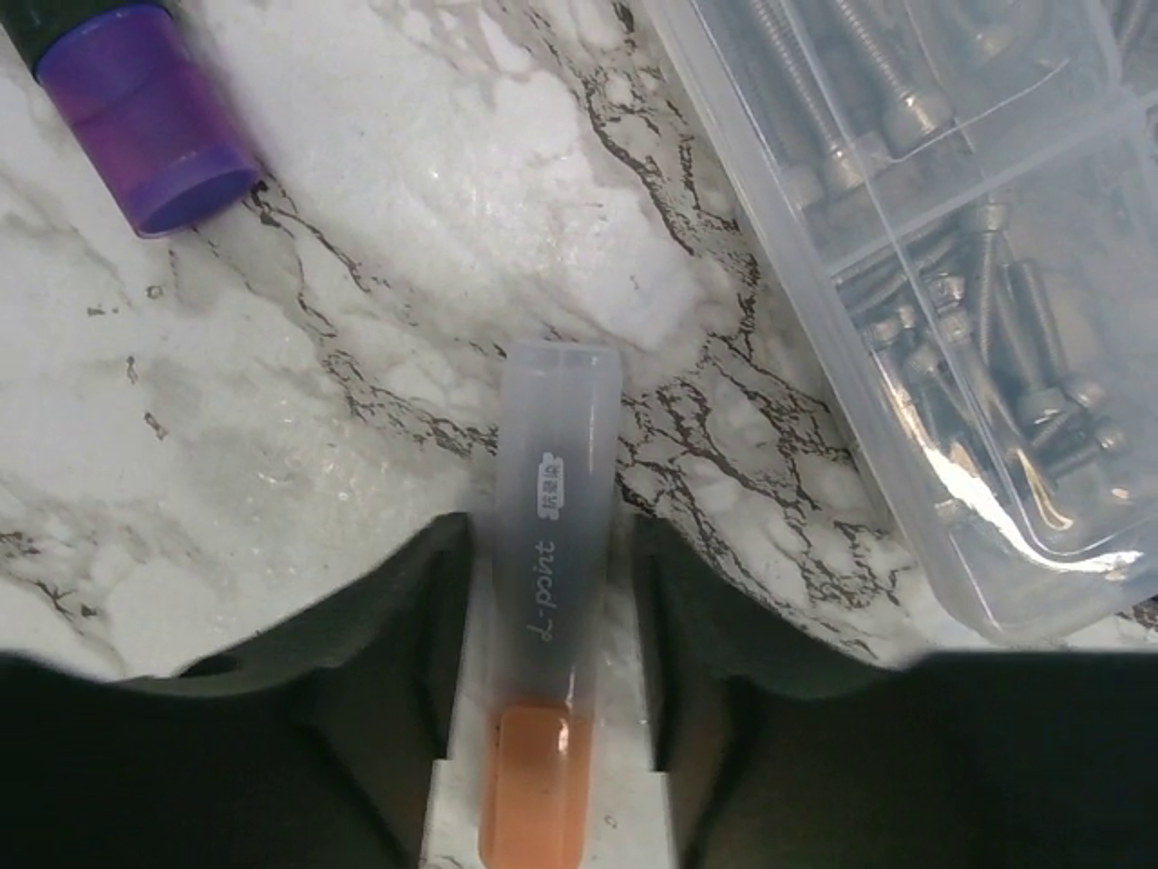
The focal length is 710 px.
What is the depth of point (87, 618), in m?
0.16
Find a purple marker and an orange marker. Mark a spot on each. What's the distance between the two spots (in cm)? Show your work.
Purple marker: at (147, 116), depth ≈ 12.6 cm
Orange marker: at (561, 388), depth ≈ 13.8 cm
Offset across the image ≈ 8.8 cm
Depth offset = 13.8 - 12.6 = 1.2 cm
Distance = √(offset across the image² + depth offset²) = √(8.8² + 1.2²) = 8.9 cm
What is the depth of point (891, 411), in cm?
10.8
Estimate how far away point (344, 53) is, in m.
0.14
